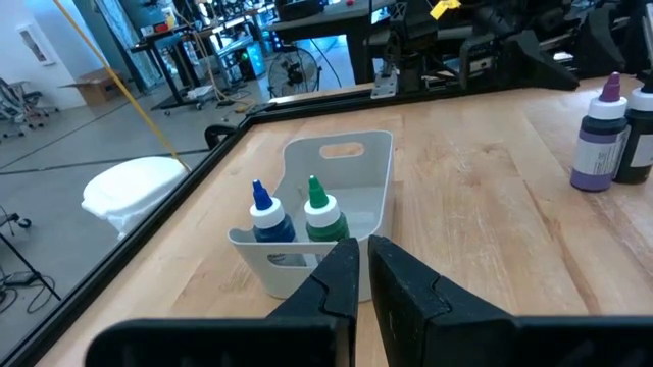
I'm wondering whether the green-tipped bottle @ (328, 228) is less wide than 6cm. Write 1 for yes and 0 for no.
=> 1
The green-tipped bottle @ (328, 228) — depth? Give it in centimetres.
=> around 26.6cm
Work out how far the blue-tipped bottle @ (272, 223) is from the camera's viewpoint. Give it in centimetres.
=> around 27.9cm
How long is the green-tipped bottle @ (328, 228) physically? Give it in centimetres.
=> around 4.6cm
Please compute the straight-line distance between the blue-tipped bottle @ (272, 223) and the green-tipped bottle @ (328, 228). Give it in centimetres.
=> around 4.8cm
